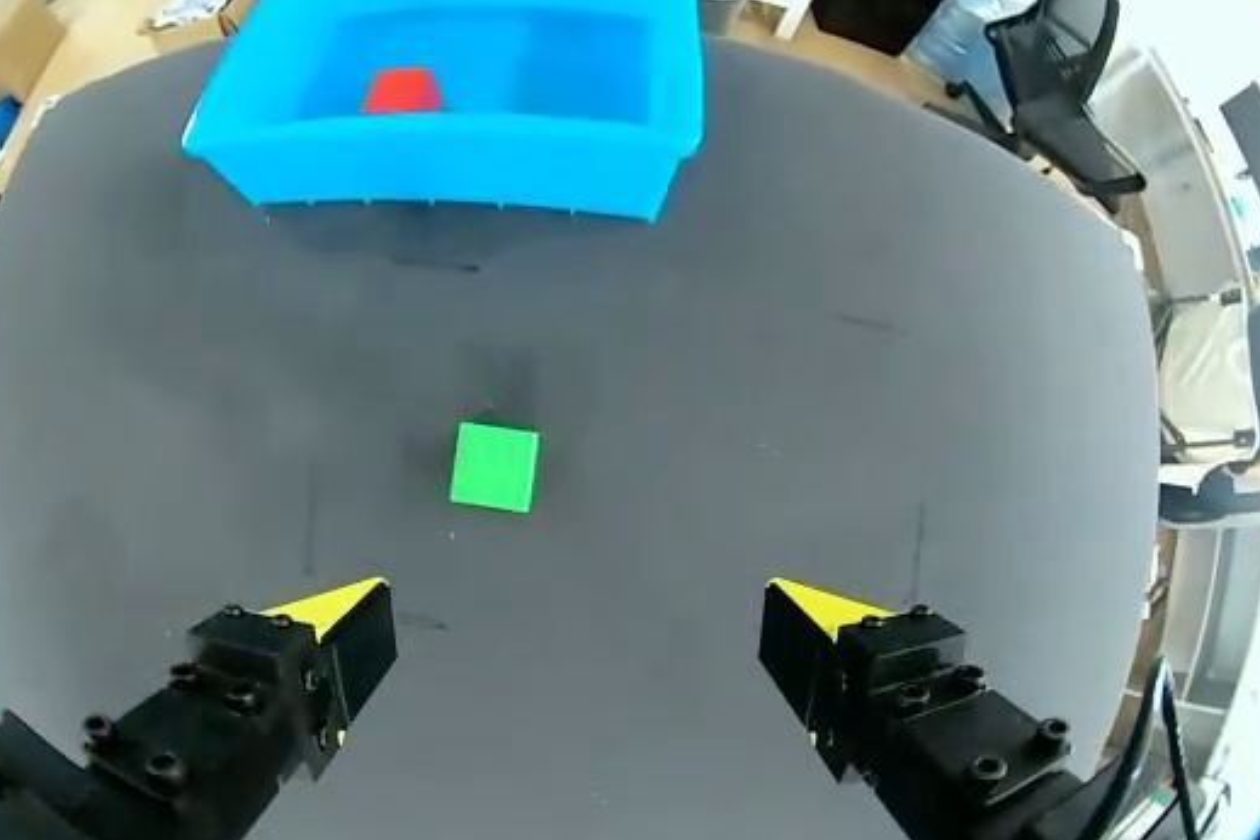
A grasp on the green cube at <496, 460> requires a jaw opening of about 3.0 cm.
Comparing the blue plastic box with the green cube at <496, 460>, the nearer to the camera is the green cube.
